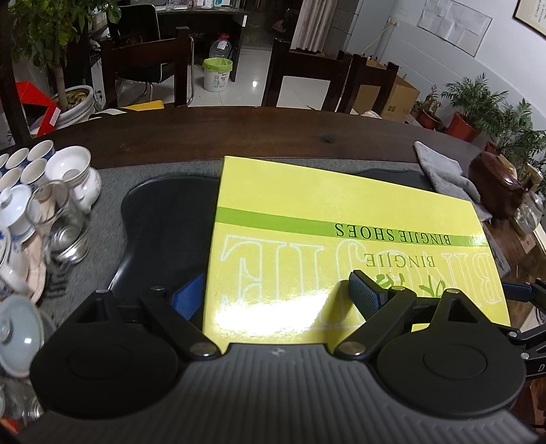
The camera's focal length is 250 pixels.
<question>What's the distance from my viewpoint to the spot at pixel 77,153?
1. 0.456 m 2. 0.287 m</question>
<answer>2</answer>
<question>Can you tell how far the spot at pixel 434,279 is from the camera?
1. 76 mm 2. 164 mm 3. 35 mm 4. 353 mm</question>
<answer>2</answer>
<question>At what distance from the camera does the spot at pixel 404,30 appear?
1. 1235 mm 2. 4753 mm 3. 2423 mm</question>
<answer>3</answer>
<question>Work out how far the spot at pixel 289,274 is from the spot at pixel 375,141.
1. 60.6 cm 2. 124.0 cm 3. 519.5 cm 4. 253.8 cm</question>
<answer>1</answer>
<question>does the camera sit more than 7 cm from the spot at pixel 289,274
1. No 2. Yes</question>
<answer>2</answer>
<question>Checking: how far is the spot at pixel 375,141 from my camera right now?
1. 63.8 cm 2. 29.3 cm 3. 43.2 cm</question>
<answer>1</answer>
